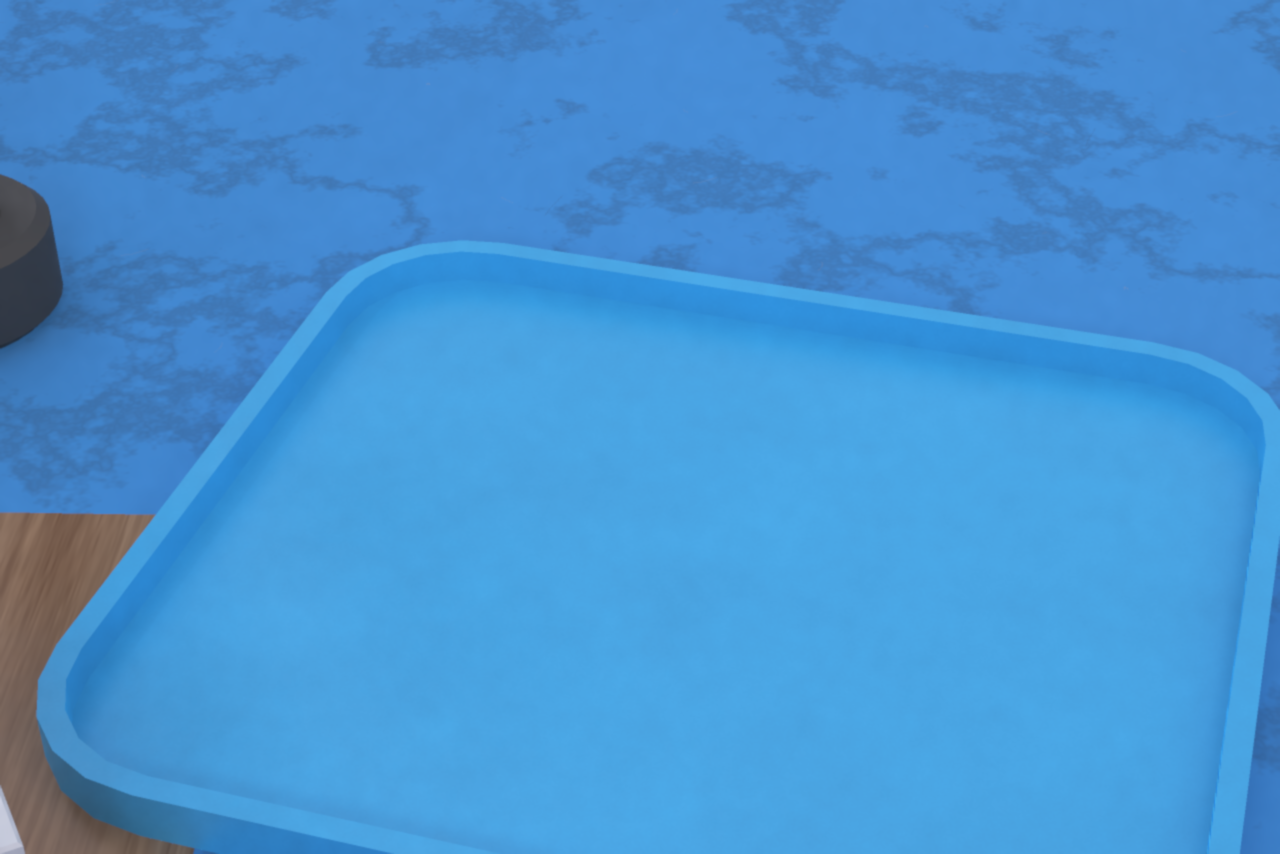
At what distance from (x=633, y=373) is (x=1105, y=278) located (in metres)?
0.171

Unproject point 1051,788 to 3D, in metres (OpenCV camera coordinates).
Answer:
(0.104, 0.091, 0.583)

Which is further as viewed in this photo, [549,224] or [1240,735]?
[549,224]

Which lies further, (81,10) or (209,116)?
(81,10)

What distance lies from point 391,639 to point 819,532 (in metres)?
0.129

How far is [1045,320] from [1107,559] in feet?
0.424

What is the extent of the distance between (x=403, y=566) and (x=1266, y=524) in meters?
0.245

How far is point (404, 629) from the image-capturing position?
63.4 centimetres

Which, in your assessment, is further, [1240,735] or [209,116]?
[209,116]

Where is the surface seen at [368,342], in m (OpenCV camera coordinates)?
(-0.088, -0.028, 0.750)

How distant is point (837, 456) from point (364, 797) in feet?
0.633

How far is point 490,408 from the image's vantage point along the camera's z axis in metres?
0.719

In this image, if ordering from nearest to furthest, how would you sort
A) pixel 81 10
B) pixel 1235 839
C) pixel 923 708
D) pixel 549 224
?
pixel 1235 839 → pixel 923 708 → pixel 549 224 → pixel 81 10

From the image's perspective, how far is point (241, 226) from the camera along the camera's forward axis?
81.7 cm

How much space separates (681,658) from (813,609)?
4.2 cm

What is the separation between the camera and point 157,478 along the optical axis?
2.287ft

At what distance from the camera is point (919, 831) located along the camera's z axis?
0.571 meters

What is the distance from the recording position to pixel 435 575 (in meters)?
0.653

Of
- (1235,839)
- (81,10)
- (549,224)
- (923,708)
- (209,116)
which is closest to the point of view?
(1235,839)

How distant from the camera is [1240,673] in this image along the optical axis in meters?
0.600

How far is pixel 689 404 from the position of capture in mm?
720

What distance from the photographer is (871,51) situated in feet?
3.029

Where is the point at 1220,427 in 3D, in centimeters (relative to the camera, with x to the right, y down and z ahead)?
(17.8, 0.0, 70.8)
